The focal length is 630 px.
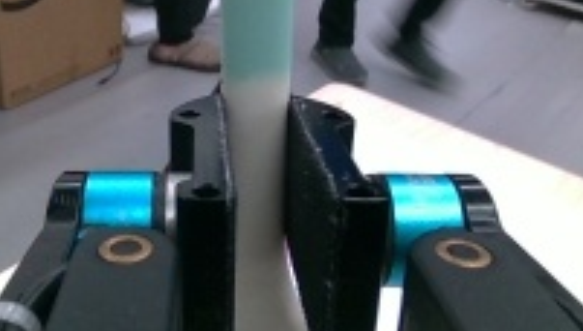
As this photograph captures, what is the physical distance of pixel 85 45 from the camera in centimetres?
200.4

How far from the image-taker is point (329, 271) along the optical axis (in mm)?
80

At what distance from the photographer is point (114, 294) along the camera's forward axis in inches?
2.32

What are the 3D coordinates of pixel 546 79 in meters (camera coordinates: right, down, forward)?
(0.950, -0.330, 2.533)

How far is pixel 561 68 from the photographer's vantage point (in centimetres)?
264.0

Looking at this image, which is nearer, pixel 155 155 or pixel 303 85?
pixel 155 155

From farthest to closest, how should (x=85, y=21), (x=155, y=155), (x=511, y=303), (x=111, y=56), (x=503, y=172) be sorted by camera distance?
(x=111, y=56) → (x=85, y=21) → (x=155, y=155) → (x=503, y=172) → (x=511, y=303)

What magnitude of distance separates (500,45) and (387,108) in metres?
2.21

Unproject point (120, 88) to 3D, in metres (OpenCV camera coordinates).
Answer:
(-0.573, -0.256, 2.038)

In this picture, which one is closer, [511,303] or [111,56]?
[511,303]

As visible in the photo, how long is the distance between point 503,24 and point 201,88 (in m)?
1.59

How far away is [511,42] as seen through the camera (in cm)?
282.9

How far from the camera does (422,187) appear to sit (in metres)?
0.08

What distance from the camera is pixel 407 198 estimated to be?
0.08m

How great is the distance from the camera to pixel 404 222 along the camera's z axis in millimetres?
80

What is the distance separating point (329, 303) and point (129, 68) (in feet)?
7.21

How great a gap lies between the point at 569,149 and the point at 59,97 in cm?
160.7

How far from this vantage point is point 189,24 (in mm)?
2168

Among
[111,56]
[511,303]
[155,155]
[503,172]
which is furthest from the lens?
[111,56]

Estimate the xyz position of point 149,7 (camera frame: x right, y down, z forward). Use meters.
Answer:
(-0.601, -0.669, 2.574)

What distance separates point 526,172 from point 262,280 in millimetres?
640

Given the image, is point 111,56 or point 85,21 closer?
point 85,21

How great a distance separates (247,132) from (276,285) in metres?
0.02
